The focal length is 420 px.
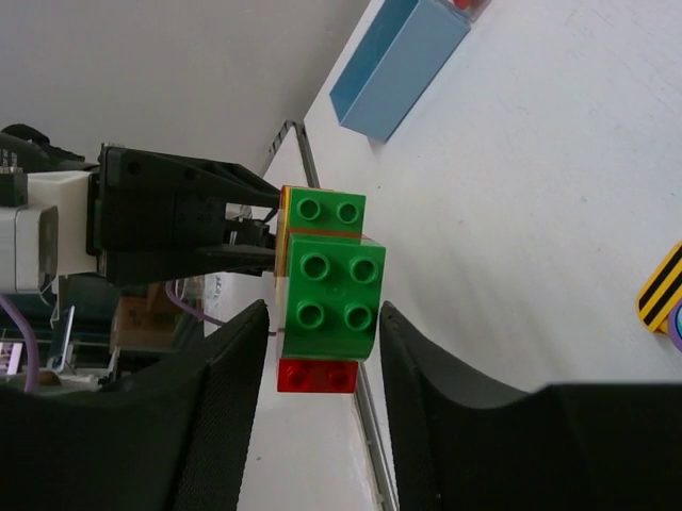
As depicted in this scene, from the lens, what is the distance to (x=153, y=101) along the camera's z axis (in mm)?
791

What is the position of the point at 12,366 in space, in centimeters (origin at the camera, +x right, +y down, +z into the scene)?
(-231.0, 73.7, 289.6)

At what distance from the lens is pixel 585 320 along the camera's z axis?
299 millimetres

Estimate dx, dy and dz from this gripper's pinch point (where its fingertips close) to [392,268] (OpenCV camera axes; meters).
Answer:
(0.067, -0.008, 0.348)

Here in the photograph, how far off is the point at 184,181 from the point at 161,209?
0.101ft

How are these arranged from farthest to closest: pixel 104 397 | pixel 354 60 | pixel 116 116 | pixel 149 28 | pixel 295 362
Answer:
pixel 116 116, pixel 149 28, pixel 354 60, pixel 295 362, pixel 104 397

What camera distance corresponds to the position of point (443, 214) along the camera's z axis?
1.442ft

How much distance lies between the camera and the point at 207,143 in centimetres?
88.7

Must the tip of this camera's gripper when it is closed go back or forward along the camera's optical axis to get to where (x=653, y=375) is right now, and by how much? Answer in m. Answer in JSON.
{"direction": "forward", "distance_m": 0.109}

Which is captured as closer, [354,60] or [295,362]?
[295,362]

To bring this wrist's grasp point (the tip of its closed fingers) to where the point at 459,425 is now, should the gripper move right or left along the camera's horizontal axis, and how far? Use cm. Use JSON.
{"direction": "right", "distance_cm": 2.1}

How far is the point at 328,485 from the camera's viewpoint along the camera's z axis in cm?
52.5

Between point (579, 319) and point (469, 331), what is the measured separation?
10.2 cm

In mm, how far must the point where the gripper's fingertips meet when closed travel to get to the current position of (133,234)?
166

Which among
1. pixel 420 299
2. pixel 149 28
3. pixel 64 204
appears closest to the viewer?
pixel 64 204

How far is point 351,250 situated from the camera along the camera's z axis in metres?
0.14

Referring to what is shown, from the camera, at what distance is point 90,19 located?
66.4 centimetres

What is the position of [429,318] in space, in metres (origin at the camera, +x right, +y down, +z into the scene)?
(0.092, 0.059, 0.431)

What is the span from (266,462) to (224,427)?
66.7 cm

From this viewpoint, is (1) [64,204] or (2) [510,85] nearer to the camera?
(1) [64,204]

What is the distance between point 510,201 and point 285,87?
59.1 cm

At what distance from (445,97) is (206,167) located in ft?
0.99

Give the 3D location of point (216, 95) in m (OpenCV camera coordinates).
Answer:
(-0.240, -0.322, 0.801)

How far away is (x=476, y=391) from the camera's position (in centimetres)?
7.1

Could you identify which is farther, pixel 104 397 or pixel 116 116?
pixel 116 116

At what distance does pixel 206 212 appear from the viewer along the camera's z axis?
11.97 inches

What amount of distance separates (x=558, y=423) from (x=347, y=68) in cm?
56.3
